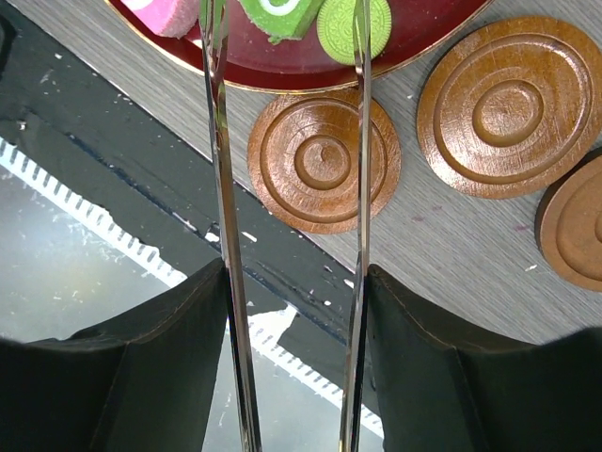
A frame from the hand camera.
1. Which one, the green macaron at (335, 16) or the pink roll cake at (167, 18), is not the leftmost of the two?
The green macaron.
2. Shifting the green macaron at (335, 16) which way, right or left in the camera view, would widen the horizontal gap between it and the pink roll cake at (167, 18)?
Right.
